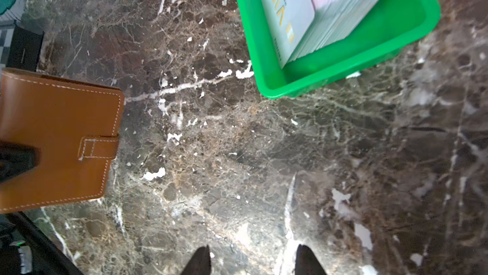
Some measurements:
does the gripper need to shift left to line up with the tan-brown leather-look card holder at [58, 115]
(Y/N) Y
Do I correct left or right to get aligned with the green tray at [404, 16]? right
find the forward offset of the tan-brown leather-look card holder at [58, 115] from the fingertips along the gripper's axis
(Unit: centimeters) approx. 9.8 centimeters
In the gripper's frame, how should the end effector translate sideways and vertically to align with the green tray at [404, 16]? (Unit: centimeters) 8.7 centimeters to the right, 8.7 centimeters up
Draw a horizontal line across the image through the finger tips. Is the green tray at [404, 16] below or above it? above
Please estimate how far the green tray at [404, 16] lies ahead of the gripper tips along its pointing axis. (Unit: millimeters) approx. 74 millimeters
